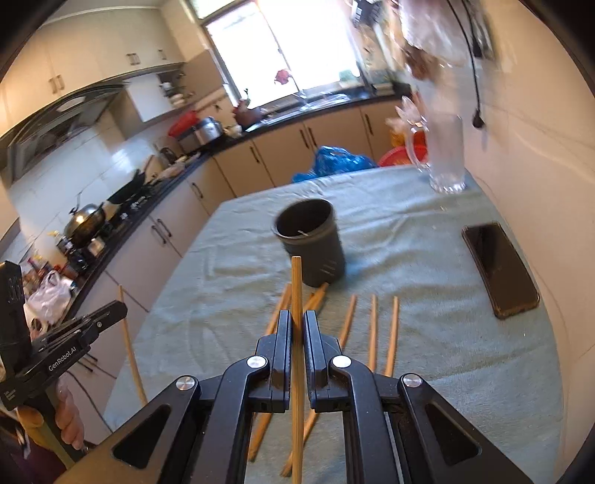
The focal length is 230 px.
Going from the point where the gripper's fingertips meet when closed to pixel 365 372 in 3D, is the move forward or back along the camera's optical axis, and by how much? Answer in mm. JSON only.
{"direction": "back", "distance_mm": 57}

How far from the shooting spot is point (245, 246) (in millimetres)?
474

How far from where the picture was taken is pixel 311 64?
1.385 meters

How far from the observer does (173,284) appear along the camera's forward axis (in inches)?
18.54

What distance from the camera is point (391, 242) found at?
1.101ft

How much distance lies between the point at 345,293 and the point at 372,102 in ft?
4.203

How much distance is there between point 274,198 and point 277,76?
1.366m

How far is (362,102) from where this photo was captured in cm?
107.8

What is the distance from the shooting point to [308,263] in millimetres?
296

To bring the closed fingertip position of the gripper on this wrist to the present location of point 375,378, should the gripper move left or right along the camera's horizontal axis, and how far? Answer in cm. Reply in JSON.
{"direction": "right", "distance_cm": 2.9}

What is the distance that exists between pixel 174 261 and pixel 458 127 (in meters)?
1.342

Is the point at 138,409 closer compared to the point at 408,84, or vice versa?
the point at 138,409

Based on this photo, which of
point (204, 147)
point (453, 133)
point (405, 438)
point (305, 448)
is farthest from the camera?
point (204, 147)

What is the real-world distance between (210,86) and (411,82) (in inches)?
65.84

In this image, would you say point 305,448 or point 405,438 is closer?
point 405,438

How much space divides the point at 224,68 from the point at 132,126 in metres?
0.970

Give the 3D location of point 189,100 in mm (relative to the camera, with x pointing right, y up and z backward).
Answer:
(-992, 1501, -1642)

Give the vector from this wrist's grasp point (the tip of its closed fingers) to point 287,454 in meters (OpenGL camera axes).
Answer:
(-0.007, -0.169, -0.044)

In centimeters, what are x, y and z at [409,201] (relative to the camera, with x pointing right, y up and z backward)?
(22.2, 10.5, -38.8)

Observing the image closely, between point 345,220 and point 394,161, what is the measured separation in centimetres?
59.9

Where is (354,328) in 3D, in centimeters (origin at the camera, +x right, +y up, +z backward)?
(7.4, -8.7, -26.2)

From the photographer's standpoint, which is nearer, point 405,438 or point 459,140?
point 405,438

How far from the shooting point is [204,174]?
144.0cm

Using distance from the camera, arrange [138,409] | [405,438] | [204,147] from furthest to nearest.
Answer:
1. [204,147]
2. [138,409]
3. [405,438]

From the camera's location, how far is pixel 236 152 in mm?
1481

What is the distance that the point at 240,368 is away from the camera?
7.4 cm

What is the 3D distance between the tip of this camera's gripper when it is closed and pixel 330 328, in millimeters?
161
